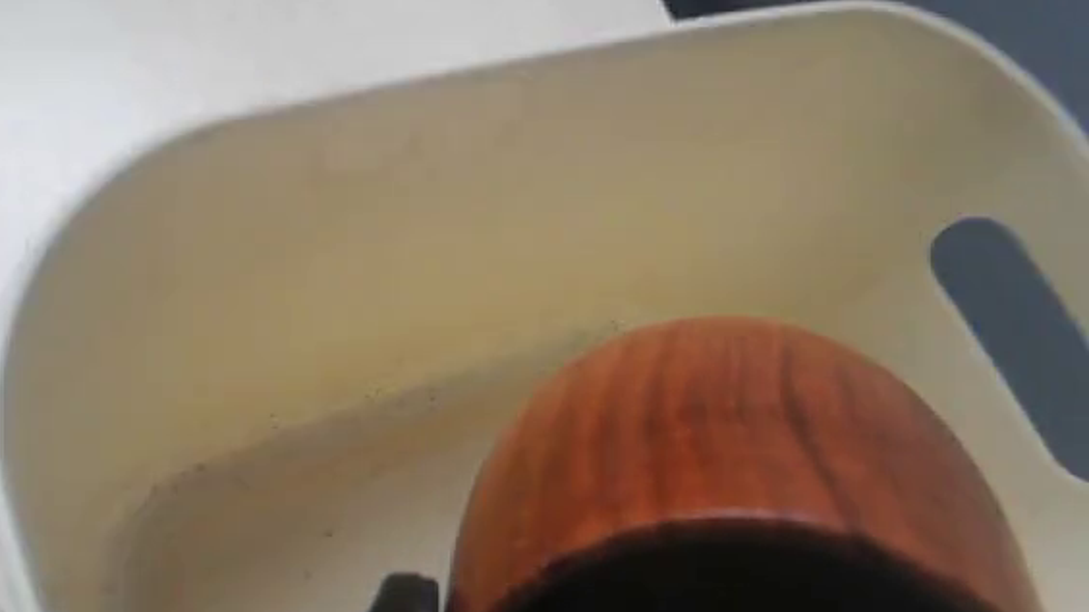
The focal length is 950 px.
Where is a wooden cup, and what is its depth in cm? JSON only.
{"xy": [726, 497], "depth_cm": 8.6}
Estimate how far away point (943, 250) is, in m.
0.266
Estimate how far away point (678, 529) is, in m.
0.085
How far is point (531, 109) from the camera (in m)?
0.188
